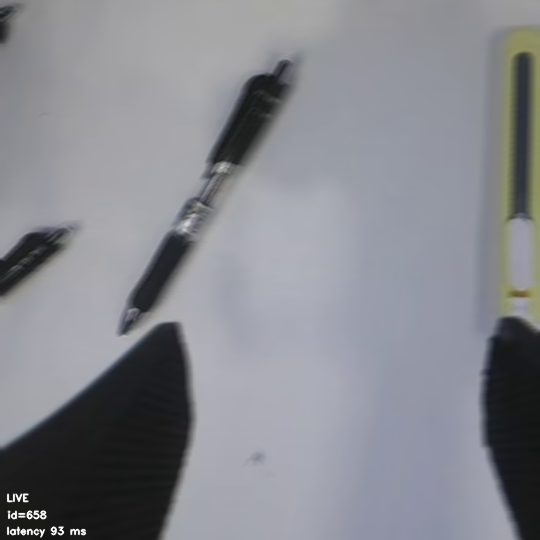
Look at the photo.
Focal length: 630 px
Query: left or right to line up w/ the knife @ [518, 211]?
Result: right
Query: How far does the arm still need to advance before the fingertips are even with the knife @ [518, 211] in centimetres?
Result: 12.3
